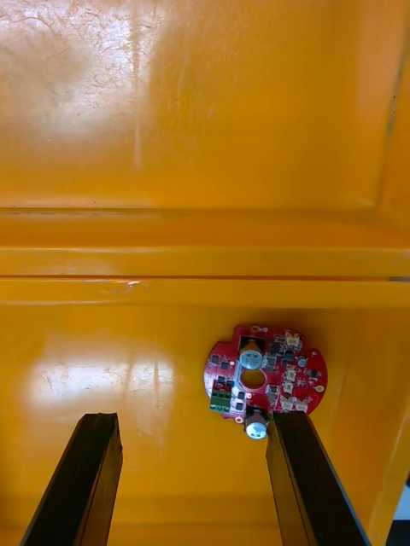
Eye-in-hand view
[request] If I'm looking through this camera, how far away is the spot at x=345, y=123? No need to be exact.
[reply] Roughly 8 inches.
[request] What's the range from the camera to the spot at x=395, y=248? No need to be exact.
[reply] Estimated at 6 inches.
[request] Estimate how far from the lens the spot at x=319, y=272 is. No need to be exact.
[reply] I'd estimate 6 inches.
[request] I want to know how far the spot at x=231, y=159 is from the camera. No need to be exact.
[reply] Close to 8 inches.
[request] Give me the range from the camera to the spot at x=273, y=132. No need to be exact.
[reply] Its depth is about 8 inches.
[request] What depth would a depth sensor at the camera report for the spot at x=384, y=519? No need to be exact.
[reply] 9 inches.
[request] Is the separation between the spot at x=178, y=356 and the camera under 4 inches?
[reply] Nope.
